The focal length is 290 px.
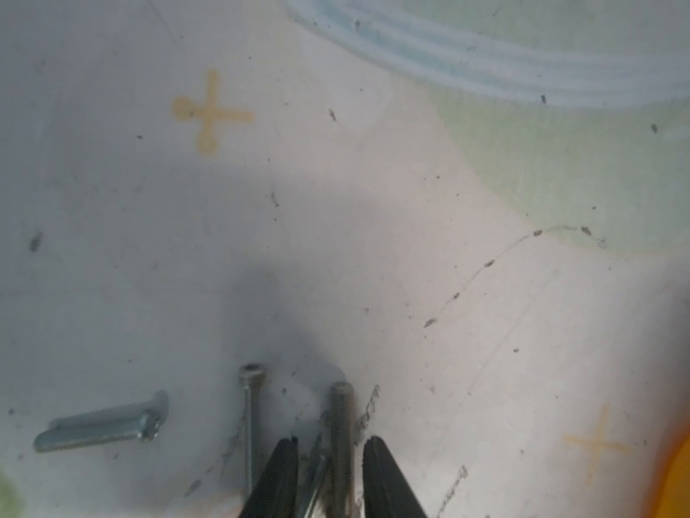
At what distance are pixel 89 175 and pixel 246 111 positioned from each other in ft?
0.16

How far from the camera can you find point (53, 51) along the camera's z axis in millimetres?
83

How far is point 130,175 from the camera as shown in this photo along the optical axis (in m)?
0.09

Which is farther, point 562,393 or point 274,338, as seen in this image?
point 562,393

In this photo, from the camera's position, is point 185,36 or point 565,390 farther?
point 565,390

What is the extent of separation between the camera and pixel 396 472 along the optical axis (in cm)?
7.3

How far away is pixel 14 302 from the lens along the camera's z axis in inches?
3.13

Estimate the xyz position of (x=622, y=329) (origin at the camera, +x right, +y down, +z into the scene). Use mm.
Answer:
(111, 27, 121)

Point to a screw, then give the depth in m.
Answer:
(341, 426), 0.096 m

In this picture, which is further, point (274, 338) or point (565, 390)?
point (565, 390)

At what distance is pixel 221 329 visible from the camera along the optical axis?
9.1 centimetres

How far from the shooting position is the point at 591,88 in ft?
0.39

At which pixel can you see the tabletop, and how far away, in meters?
(373, 224), 0.102 meters

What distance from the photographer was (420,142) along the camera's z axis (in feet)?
0.34

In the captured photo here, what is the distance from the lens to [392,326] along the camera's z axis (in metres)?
0.10

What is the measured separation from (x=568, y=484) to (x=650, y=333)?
67mm

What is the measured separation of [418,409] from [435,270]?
0.05 m

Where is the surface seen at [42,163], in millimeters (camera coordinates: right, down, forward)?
(-89, -26, 82)

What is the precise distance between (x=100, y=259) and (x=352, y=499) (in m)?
0.11
